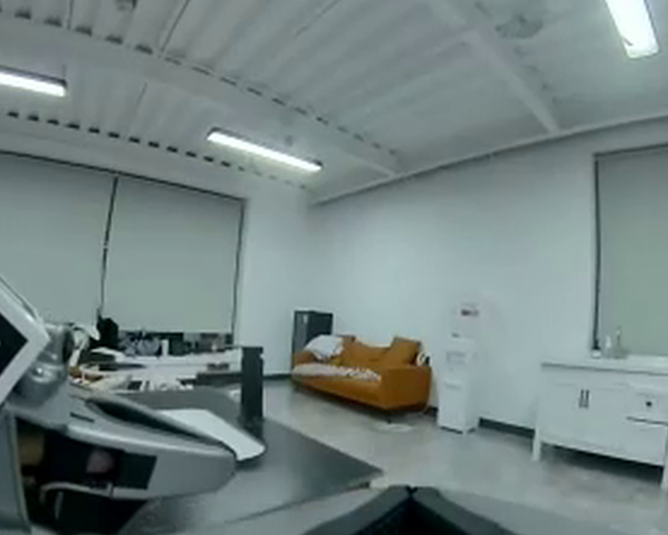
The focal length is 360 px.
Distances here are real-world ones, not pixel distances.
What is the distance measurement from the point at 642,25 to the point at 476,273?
2.49 meters

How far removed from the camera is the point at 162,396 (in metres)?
1.05

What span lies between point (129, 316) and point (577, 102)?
5318 mm

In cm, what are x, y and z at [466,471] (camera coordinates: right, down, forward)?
(83.5, 134.6, 205.5)

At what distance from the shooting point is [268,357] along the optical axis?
5.12 meters

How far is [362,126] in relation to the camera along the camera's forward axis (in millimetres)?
3540

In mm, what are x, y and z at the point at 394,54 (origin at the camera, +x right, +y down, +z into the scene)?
(375, -1540, 2449)

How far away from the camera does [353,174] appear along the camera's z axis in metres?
4.84

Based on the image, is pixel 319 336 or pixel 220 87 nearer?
pixel 220 87

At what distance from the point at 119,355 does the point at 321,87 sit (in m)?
3.52

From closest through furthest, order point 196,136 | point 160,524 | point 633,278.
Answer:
point 160,524, point 633,278, point 196,136

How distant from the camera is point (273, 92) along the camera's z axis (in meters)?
3.12

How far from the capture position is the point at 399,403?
331.8 centimetres

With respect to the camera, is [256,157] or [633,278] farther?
[256,157]

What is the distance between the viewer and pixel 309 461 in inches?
23.80

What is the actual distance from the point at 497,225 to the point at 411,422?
2093 mm

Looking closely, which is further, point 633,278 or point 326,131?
point 326,131

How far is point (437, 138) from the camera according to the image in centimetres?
355.1

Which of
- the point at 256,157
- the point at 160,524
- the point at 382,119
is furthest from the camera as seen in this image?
the point at 256,157

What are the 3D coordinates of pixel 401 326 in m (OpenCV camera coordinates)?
(0.752, 0.664, 4.030)

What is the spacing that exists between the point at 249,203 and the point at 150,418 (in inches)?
203.89

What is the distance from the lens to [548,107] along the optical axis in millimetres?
2457

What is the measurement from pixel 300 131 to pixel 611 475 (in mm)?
3792
